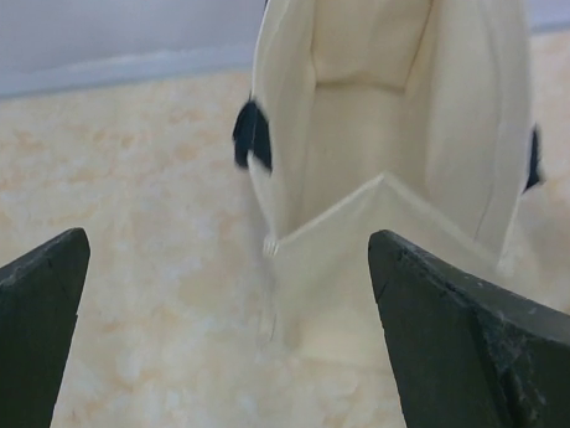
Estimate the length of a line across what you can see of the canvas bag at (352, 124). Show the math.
Real size ≈ 18.5 cm
Edges: (237, 124), (530, 124)
Size in the image = 530 - 237 = 293 px
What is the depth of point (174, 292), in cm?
48.4
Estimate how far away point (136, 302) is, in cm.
48.1
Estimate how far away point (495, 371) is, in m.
0.079
